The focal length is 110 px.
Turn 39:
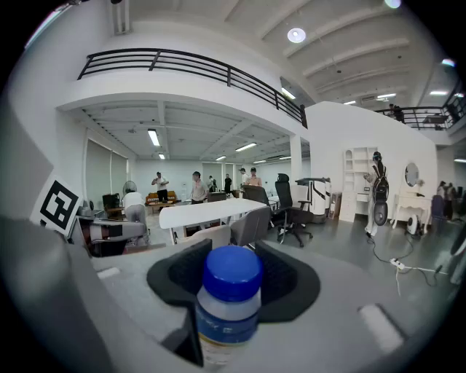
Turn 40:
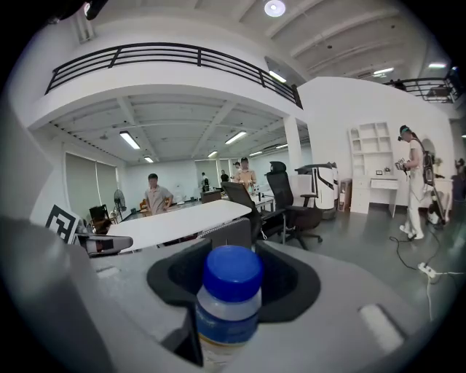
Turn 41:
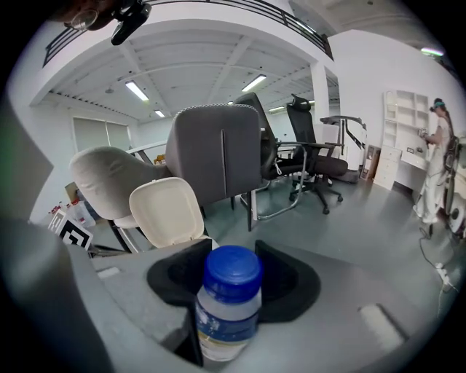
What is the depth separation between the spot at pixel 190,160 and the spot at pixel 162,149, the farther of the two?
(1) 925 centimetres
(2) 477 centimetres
2

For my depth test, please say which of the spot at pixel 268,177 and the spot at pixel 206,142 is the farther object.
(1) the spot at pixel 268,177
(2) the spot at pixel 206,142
1

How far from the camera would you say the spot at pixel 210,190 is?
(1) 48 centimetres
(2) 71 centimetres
1

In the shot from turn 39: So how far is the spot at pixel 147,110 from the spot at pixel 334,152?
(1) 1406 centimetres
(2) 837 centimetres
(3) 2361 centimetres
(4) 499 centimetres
4

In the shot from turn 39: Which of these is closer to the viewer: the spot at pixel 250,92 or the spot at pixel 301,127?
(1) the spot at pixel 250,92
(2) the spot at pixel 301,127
1

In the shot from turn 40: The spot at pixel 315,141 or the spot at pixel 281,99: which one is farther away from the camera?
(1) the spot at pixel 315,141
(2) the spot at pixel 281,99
1

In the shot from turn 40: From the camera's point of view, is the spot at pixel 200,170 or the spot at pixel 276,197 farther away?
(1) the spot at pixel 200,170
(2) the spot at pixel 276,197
1

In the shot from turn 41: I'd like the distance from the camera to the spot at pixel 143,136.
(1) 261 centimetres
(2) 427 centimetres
2

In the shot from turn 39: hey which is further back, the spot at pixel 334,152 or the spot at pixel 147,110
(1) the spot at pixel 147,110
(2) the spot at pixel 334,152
2

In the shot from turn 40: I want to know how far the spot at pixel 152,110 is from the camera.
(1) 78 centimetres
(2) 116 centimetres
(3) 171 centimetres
3

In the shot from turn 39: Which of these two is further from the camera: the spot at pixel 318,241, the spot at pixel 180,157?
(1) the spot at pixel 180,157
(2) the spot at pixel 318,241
1

